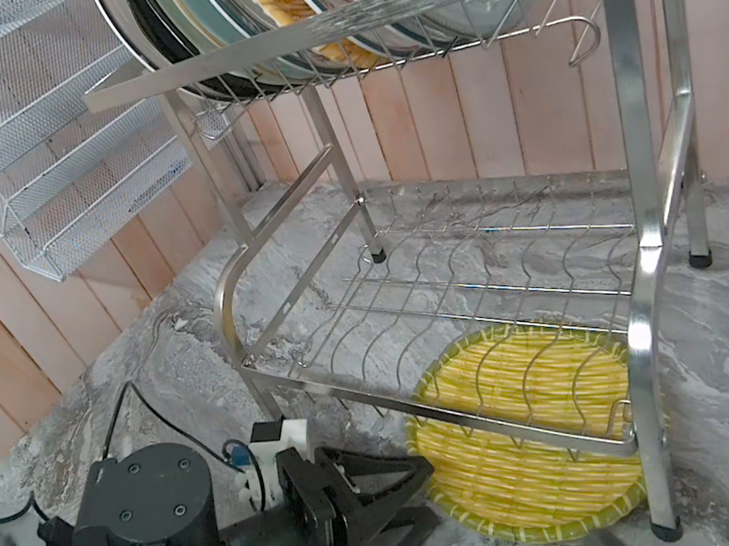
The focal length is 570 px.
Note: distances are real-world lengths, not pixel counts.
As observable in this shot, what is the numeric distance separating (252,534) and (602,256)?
1.284 ft

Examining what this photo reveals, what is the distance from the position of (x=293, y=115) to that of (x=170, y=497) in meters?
0.679

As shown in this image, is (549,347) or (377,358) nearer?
(549,347)

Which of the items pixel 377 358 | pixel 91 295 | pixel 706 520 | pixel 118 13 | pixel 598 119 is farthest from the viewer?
pixel 91 295

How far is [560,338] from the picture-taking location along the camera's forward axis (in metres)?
0.481

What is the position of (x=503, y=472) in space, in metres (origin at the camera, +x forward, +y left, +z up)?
(0.424, -0.093, -0.129)

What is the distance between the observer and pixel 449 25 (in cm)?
27.1

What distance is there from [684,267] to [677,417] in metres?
0.147

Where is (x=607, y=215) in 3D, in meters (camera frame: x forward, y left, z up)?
(0.601, -0.235, 0.055)

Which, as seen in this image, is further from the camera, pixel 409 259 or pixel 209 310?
pixel 209 310

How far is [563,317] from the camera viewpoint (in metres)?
0.522

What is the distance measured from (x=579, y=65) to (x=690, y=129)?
215 mm

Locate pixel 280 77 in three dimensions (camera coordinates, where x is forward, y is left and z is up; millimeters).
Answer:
(347, 54, 114)

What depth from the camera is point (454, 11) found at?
10.48 inches

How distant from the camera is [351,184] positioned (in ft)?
2.050

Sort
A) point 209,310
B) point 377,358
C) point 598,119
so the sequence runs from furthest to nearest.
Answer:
1. point 209,310
2. point 598,119
3. point 377,358

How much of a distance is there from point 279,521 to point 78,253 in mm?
461

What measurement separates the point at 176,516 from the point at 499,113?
56.2cm

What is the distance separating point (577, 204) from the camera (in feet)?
2.068

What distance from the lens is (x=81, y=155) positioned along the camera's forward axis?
0.655 m

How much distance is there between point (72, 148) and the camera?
0.693 meters

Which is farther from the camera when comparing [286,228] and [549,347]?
[286,228]

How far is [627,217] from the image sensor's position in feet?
1.928
